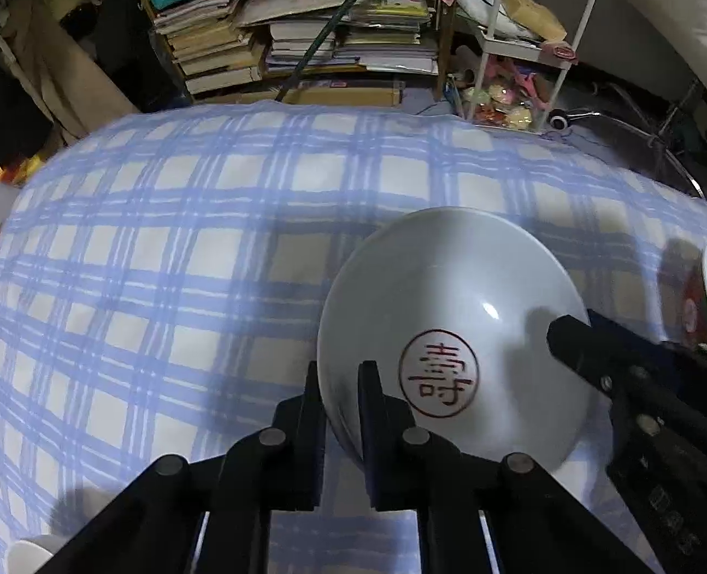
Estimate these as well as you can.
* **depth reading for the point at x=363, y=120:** 22.0 centimeters
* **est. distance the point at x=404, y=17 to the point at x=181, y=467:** 83.1 centimeters
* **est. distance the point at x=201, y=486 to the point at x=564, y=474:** 16.1 centimeters
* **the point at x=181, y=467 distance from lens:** 6.3 centimeters
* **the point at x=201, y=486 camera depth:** 6.4 centimeters
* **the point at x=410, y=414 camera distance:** 9.1 centimeters
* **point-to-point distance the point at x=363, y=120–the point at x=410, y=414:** 20.2 centimeters
